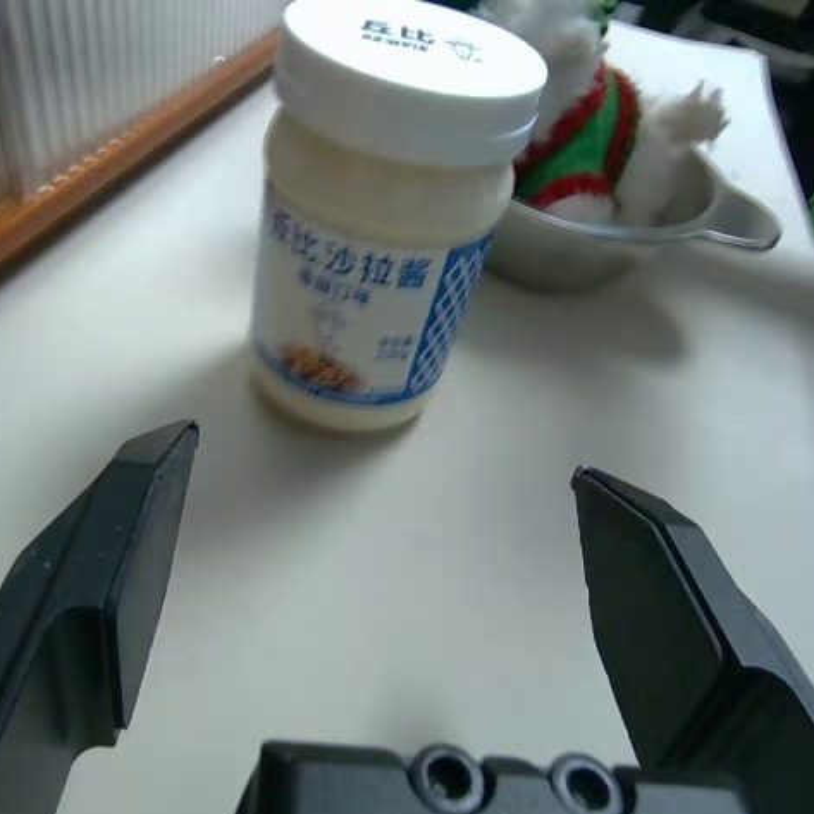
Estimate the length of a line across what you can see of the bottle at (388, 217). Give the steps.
Actual size ≈ 6.1 cm
Endpoints: (263, 195), (492, 237)
Size in pixels = √((492 − 263)² + (237 − 195)²) = 233 px
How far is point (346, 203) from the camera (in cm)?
16.5
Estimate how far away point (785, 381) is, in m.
0.27
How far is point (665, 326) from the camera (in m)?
0.28
